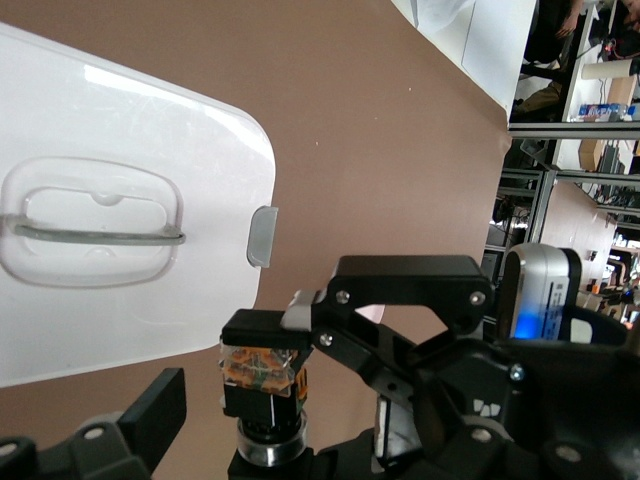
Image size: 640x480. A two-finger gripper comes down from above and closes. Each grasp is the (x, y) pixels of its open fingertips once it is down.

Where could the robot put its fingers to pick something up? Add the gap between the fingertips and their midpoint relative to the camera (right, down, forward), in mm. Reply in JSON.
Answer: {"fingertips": [[106, 253], [110, 217]], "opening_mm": 28, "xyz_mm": [-162, -7, 290]}

